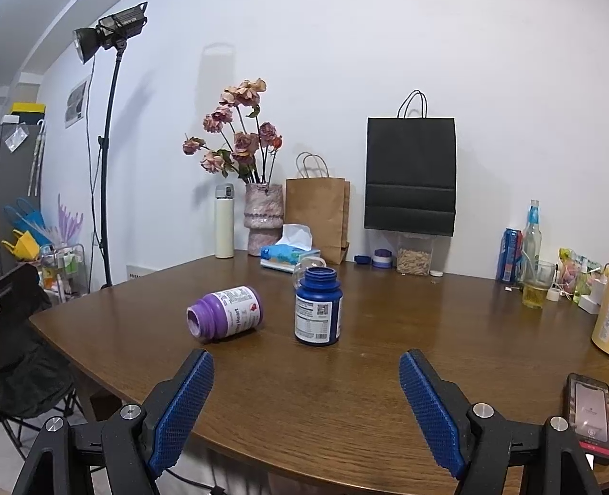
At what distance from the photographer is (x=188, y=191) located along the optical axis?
1.168 metres

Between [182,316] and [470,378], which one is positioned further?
[182,316]

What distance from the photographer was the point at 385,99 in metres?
0.837

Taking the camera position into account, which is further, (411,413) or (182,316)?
(182,316)

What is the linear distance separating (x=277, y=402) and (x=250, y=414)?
0.033 meters

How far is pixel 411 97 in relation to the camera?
2.640 ft

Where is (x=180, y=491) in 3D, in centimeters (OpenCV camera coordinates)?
(-15.4, 29.1, 24.0)

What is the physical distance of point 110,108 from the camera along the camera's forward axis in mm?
858

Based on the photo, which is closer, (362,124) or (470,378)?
(470,378)

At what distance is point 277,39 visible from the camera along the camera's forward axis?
925 millimetres

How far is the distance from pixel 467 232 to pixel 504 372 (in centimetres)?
61.3

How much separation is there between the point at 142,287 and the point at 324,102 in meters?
0.790

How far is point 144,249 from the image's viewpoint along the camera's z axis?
132.8 cm

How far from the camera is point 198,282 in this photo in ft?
2.106

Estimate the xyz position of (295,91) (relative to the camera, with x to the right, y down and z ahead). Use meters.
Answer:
(-0.032, -0.556, 0.937)

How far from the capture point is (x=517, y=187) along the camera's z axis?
2.387 ft

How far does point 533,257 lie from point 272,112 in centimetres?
99.7

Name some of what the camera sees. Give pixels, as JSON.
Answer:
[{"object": "phone", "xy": [591, 418]}]
